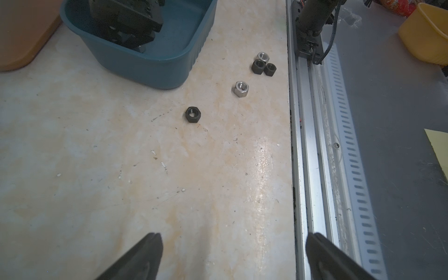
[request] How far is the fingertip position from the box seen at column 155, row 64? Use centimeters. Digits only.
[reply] 21.4
